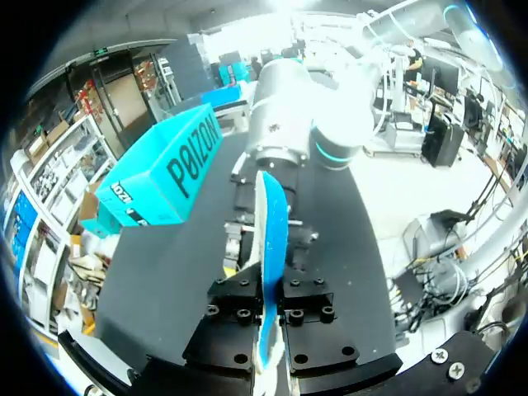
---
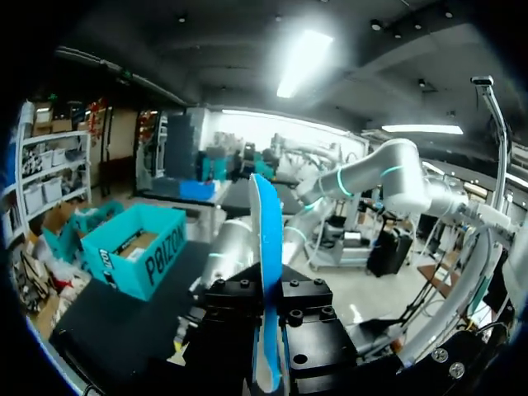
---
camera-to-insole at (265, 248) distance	0.096 meters.
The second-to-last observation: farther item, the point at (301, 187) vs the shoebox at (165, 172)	The point at (301, 187).
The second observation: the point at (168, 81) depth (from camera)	3.008 meters.
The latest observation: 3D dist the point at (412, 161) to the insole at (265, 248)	0.434 meters.
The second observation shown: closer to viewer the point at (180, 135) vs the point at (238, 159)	The point at (180, 135).
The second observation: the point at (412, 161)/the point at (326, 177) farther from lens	The point at (326, 177).
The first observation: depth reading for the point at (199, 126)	0.449 meters.
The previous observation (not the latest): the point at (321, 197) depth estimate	0.358 meters.
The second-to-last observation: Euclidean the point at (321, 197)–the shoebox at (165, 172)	0.333 meters.
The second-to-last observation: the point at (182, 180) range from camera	0.373 meters.
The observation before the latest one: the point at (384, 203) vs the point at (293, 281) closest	The point at (293, 281).
